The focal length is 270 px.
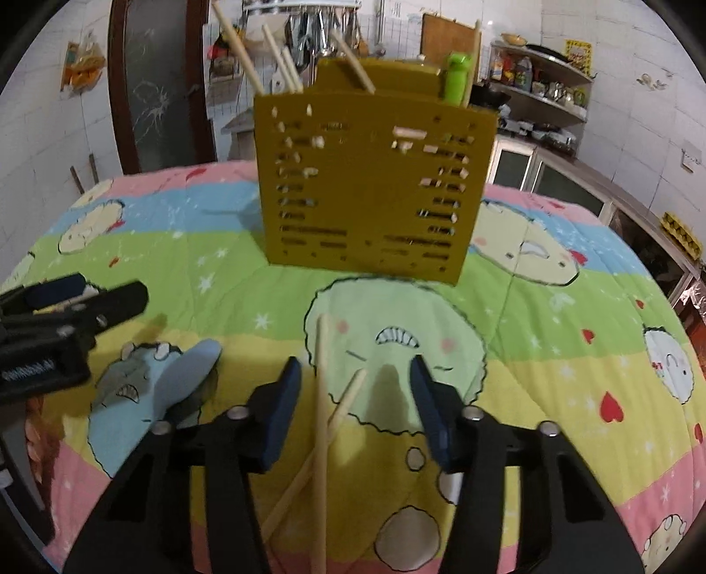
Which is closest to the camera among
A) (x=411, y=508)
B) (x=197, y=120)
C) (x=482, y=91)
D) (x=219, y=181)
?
(x=411, y=508)

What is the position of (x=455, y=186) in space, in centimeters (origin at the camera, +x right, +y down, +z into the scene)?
(6.6, -6.6, 15.8)

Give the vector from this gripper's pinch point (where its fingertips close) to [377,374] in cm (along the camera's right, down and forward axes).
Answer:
(1.1, 0.9, 1.4)

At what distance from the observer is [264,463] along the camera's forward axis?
0.062 metres

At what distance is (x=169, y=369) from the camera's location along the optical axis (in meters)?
0.129

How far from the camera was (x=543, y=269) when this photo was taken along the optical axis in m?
0.212

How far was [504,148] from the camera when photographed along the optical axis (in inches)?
42.94

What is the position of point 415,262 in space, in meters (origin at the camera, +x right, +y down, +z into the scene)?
(0.045, -0.020, 0.195)

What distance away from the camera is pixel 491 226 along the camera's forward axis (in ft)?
0.860

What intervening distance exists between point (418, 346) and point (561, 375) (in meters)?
0.103

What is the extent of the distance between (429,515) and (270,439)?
8.4 cm

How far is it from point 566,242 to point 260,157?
1.105ft

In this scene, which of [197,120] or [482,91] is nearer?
[482,91]

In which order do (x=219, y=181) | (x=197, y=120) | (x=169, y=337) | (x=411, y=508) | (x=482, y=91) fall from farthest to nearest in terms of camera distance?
(x=197, y=120) → (x=482, y=91) → (x=219, y=181) → (x=169, y=337) → (x=411, y=508)

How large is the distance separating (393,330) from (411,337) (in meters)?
0.012

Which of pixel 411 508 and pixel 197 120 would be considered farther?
pixel 197 120

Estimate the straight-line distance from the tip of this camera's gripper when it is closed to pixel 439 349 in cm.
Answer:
5.8

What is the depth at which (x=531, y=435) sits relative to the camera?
64 millimetres

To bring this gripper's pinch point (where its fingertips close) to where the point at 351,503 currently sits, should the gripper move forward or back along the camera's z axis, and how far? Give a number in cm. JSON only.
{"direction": "back", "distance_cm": 3.5}

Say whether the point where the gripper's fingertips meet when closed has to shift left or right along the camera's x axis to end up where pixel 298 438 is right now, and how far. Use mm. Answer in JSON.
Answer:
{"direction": "left", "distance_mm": 28}

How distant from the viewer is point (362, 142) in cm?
14.5

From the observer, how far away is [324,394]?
13.3 cm

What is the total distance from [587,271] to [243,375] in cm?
33.3

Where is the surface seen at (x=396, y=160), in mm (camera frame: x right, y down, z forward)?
(26, -78, 150)

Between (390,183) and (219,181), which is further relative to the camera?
(219,181)

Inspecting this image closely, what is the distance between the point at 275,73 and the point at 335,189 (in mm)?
1413

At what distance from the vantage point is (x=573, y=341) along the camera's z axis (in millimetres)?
152
